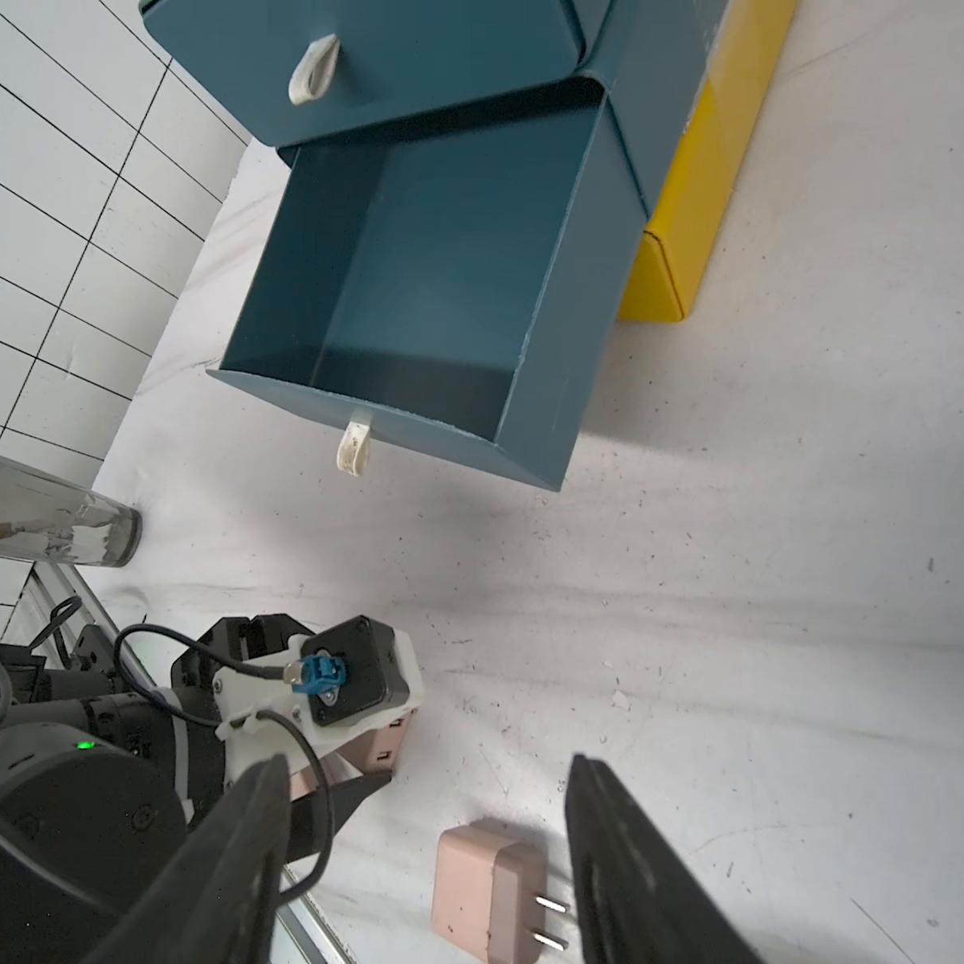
Horizontally, the yellow box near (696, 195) is offset from the gripper to the right.
Pointing the fingers straight at the drawer near (427, 316) calls for a shift of 2 millimetres to the left and 34 millimetres up.
For the fingertips to be even with the drawer near (427, 316), the arm must advance 229 millimetres.
The up/down move of the end effector in its own frame that lines it up with the yellow box is 87 millimetres up.
